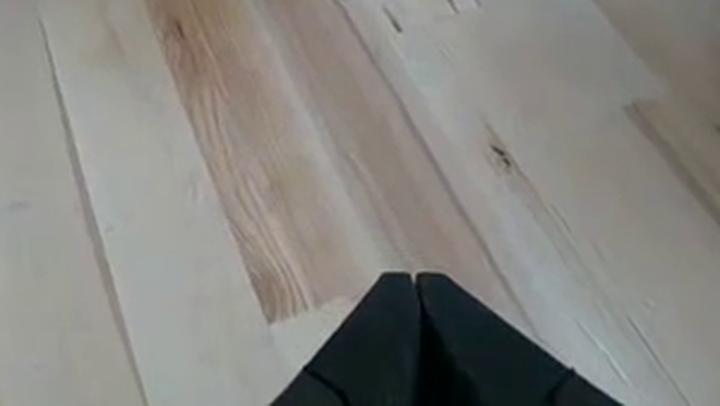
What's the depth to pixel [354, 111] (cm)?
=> The camera is 30.1 centimetres from pixel [354, 111].
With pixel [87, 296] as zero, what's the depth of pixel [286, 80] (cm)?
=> by 4.7 centimetres
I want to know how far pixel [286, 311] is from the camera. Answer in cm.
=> Close to 25.9 centimetres.
